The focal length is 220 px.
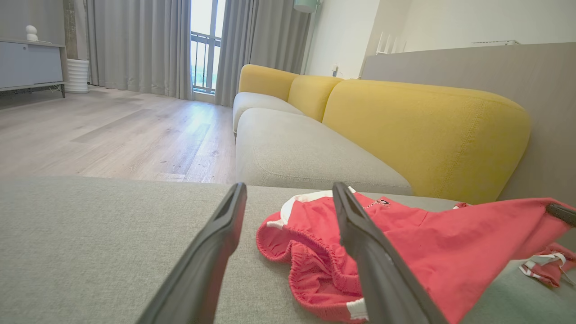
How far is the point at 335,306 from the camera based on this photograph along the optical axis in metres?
0.180

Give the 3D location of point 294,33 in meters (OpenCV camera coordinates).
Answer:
(0.086, -2.113, 3.306)

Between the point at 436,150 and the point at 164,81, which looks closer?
the point at 436,150

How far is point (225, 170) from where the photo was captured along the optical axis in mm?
1327

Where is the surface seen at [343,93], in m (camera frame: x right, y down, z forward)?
(0.359, -0.516, 1.440)

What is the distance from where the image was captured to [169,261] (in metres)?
0.219

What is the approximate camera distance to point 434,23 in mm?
1454

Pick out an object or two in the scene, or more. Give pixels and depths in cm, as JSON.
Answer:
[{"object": "waistband", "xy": [306, 252], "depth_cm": 22.4}]

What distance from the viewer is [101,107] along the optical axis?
2035 mm

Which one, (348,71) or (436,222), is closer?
(436,222)

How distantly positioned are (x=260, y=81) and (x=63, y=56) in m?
1.966

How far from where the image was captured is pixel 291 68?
349.6 cm

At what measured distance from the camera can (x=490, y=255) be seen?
0.705 feet

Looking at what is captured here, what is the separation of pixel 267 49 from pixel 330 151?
3.136 m

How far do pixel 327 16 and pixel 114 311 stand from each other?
3232 millimetres

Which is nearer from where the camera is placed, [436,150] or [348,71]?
[436,150]

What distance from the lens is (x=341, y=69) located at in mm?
2147

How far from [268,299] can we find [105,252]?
6.66 inches
